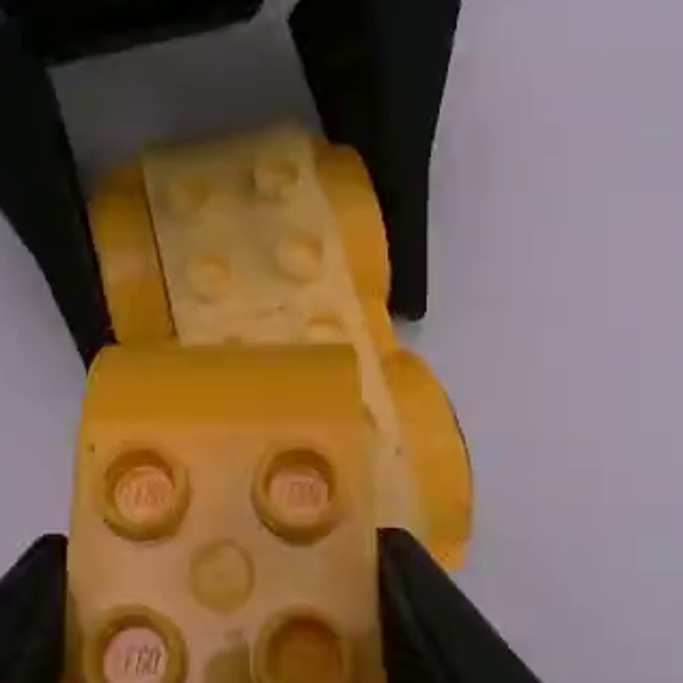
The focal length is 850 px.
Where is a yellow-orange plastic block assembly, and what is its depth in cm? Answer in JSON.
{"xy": [220, 563], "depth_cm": 8.6}
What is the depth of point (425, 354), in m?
0.19
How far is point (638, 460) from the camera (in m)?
0.18
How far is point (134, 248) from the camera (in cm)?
15.5
